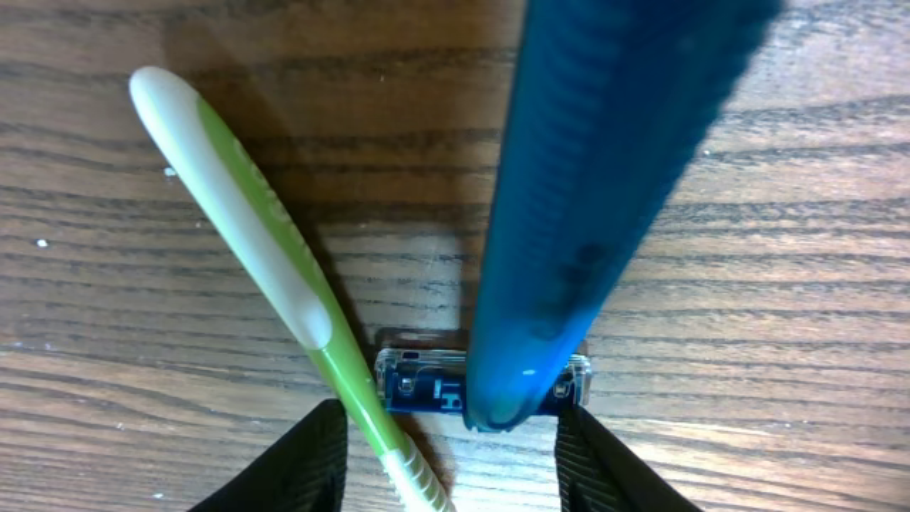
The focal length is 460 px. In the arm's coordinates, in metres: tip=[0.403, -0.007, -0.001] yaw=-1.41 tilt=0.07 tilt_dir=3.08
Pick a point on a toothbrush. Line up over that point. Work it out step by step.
Toothbrush: at (191, 134)
Where the gripper would land: (453, 408)
Error right in the image ≈ -0.039 m
Error up in the image ≈ 0.058 m
Image right, in the arm's axes = (cos(yaw), sin(yaw)) = (cos(-1.41), sin(-1.41)) = (0.160, -0.987)
Image up, in the arm's axes = (-sin(yaw), cos(yaw)) = (0.987, 0.160)
Move = error right × image right + error up × image up = -0.039 × (0.160, -0.987) + 0.058 × (0.987, 0.160) = (0.051, 0.048) m
New position = tip + move = (0.403, -0.007) + (0.051, 0.048) = (0.454, 0.041) m
Distance to move = √(0.051² + 0.048²) = 0.070 m
Already lined up (within 0.02 m)? 0.070 ≥ 0.02, so no
